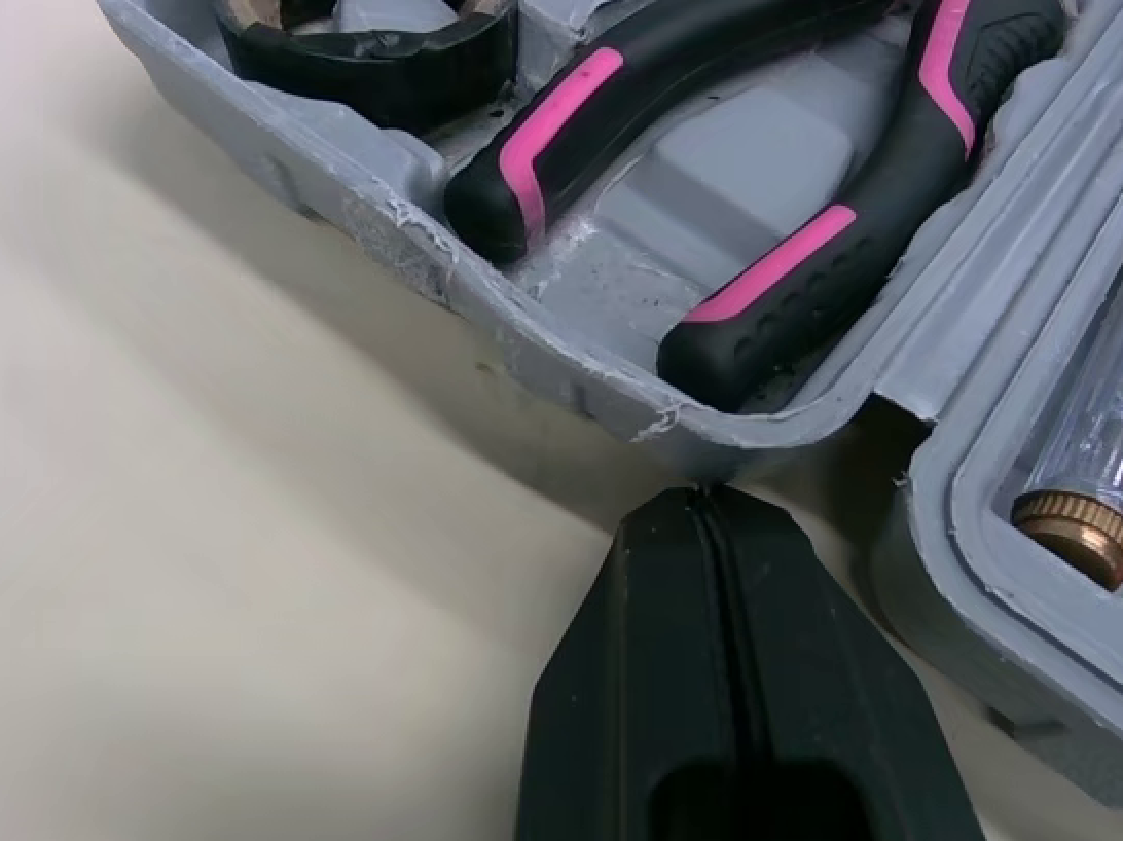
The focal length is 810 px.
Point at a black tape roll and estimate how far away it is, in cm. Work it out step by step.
Pixel: (371, 13)
Opposite edges: (225, 42), (515, 42)
Apparent span = 515 − 225 = 290 px
Real span ≈ 3.9 cm
Distance = focal length × real span ÷ apparent span = 810 × 3.9 ÷ 290 = 10.9 cm
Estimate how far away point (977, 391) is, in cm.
8.9
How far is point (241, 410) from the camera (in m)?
0.10
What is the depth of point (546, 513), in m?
0.10
